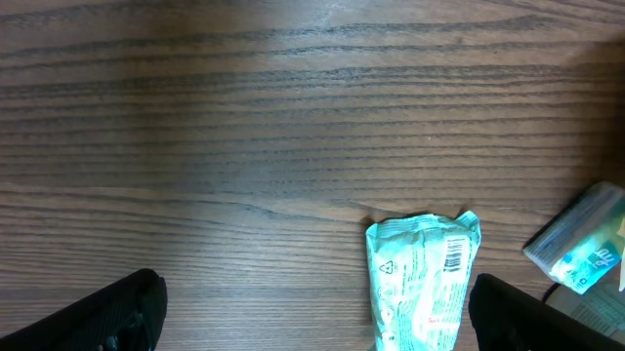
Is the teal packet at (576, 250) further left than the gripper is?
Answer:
no
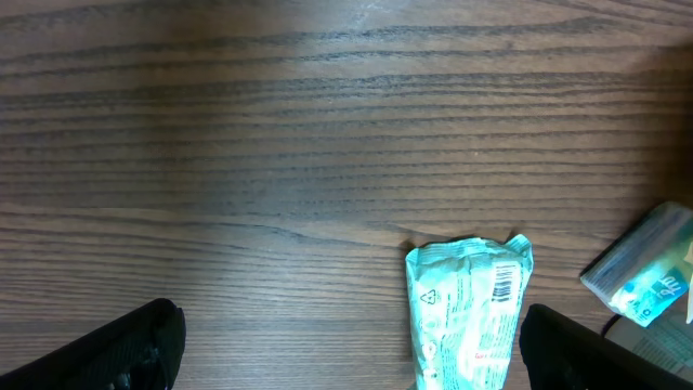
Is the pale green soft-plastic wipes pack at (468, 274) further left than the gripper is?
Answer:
no
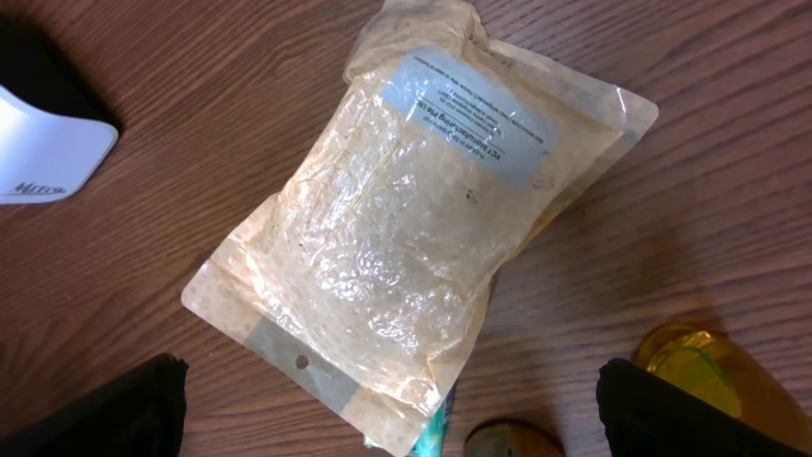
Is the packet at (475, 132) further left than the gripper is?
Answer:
no
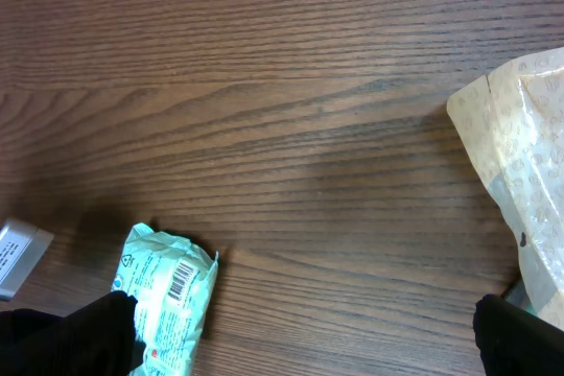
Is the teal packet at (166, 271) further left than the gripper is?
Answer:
yes
